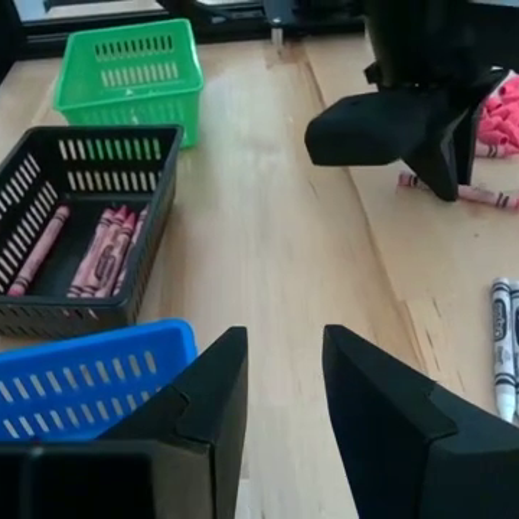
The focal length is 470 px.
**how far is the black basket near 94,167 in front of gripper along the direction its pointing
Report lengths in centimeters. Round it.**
24 centimeters.

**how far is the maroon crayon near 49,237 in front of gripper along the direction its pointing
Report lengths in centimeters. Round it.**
20 centimeters.

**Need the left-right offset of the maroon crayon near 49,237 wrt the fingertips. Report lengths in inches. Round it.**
Left 6 inches.

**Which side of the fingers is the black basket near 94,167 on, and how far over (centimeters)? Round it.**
Left 12 centimeters.

